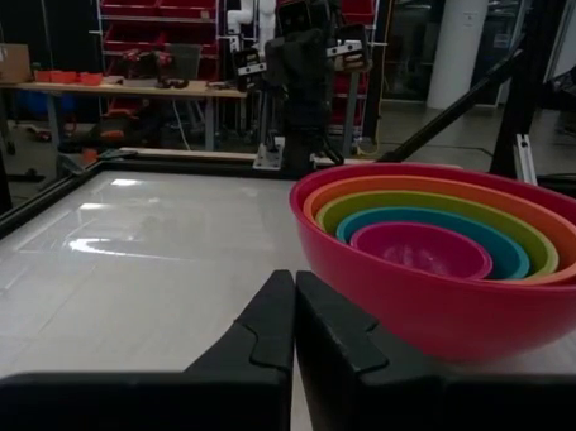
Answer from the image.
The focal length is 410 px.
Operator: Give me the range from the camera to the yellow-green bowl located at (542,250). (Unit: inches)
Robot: 13.2
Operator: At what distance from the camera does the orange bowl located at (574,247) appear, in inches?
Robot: 12.7
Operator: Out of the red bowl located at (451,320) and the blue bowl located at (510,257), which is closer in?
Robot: red bowl
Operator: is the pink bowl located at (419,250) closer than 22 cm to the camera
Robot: No.
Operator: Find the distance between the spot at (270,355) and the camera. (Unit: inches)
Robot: 2.4
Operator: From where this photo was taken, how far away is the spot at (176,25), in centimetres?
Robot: 359.4
